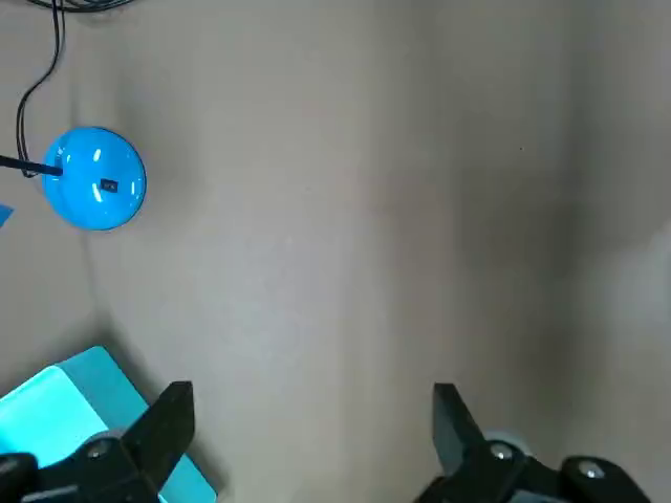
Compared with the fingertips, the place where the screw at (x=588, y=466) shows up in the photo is lower.
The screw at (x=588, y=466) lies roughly 92mm from the fingertips.
